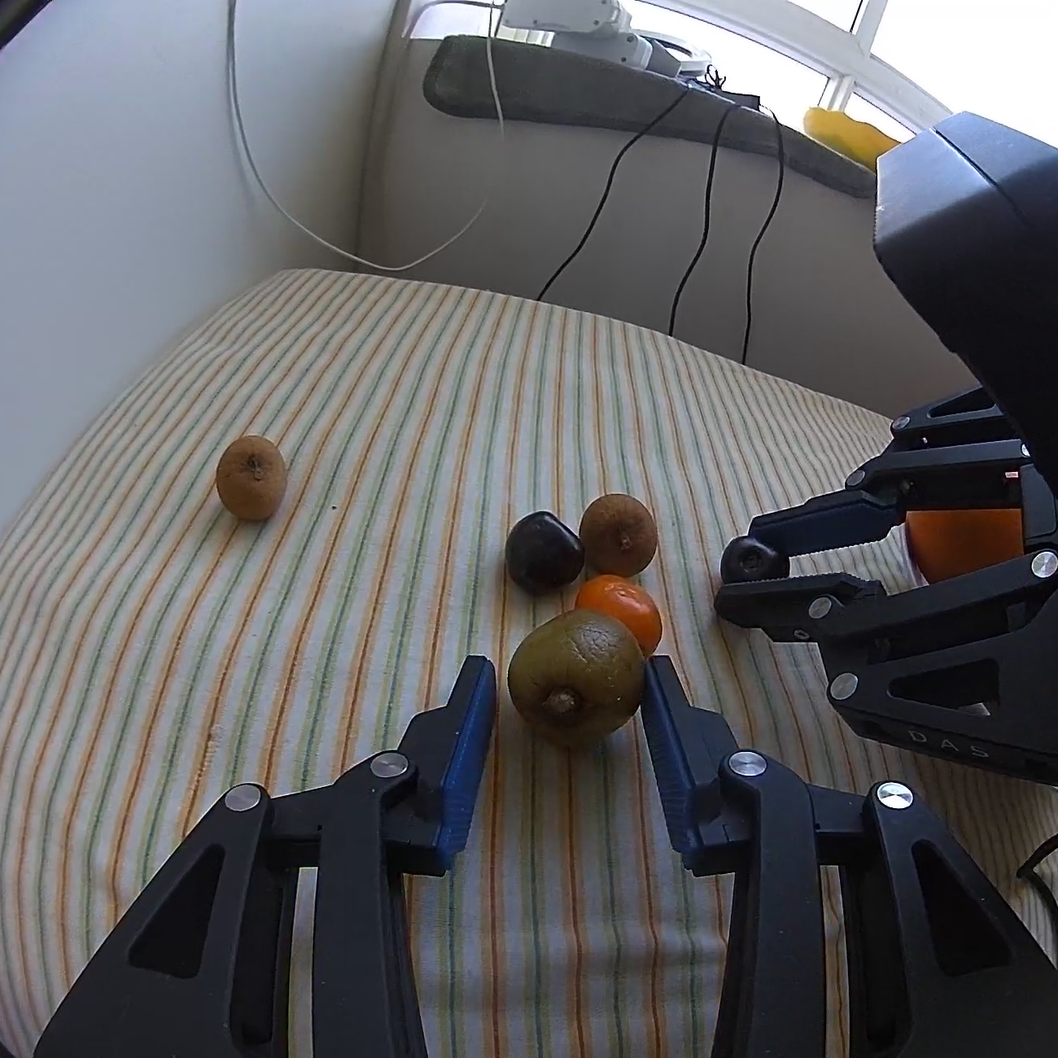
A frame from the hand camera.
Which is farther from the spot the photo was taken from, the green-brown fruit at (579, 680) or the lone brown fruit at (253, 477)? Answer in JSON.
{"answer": "lone brown fruit"}
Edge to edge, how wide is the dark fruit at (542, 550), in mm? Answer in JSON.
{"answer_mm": 23}
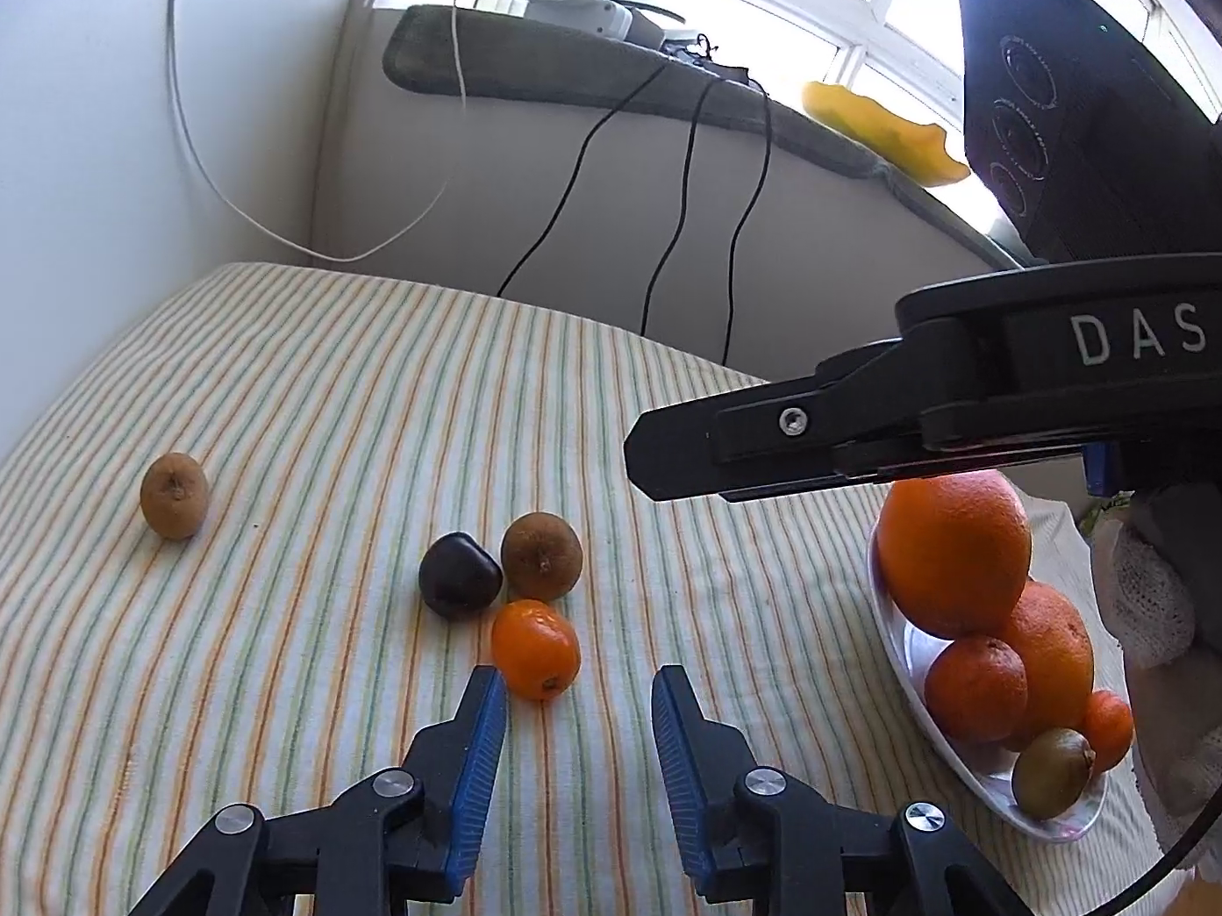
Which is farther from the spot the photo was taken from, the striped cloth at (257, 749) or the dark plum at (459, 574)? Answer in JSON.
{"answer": "dark plum"}
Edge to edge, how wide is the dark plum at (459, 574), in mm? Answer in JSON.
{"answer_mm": 24}
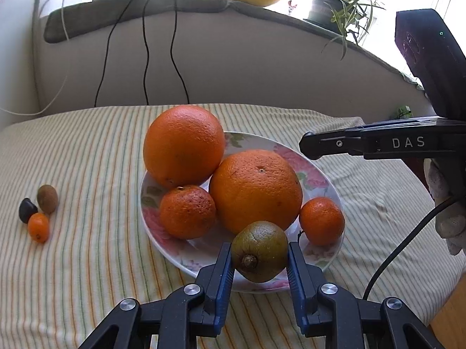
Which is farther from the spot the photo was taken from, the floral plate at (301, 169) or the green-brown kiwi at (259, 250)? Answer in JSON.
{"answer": "floral plate"}
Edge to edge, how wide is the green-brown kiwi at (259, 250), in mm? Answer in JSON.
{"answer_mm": 30}
